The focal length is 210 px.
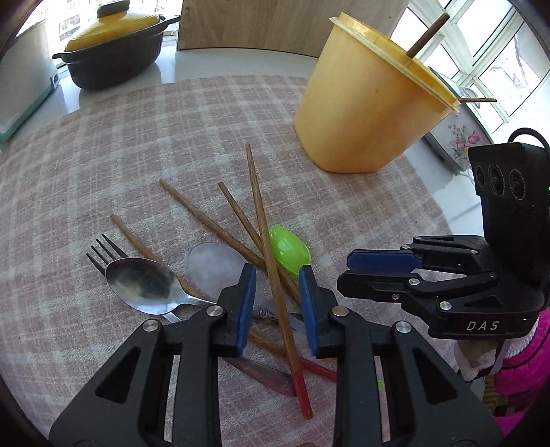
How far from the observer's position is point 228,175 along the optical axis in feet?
0.576

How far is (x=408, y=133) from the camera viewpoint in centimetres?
15.9

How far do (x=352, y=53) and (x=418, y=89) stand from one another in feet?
0.176

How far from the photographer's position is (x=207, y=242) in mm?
147

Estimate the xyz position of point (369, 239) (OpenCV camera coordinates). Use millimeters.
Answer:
(92, 19, 195)

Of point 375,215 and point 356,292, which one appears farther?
point 375,215

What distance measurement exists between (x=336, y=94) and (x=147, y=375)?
0.202 meters

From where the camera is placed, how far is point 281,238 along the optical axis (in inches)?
6.01

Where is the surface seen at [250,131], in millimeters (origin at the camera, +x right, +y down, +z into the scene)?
(-26, -91, 205)

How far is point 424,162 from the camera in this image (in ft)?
1.075

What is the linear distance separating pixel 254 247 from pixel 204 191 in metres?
0.061

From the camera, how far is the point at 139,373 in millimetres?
42

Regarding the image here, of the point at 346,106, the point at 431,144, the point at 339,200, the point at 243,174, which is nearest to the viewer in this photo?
the point at 346,106

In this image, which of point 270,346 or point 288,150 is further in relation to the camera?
point 288,150

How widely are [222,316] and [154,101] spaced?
0.776ft

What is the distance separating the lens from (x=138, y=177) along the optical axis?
0.148m

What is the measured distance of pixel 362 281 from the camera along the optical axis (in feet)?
0.393

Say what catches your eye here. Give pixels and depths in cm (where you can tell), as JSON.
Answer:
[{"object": "metal spoon", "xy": [144, 285], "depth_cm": 10.7}, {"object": "yellow lid", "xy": [114, 29]}, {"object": "green plastic spoon", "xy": [287, 249], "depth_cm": 14.9}, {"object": "floral container", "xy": [457, 141]}, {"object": "orange utensil holder", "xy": [364, 102], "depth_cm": 13.2}, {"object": "clear plastic spoon", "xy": [213, 264]}]
